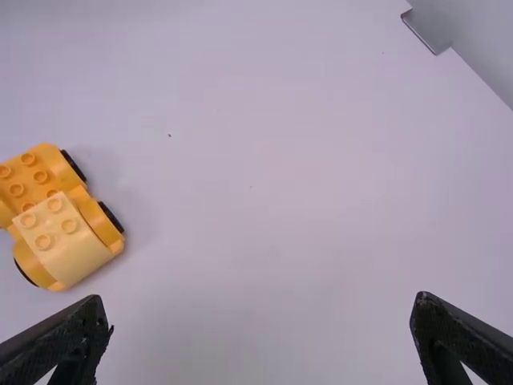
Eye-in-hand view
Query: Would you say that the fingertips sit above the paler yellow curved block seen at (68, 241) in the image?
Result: No.
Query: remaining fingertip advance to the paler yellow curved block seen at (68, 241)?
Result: About 85 millimeters.
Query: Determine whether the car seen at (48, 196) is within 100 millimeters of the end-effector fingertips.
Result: No.
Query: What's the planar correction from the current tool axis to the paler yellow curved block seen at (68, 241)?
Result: 114 millimeters to the left, then 33 millimeters down.
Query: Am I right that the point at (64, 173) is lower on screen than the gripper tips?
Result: No.
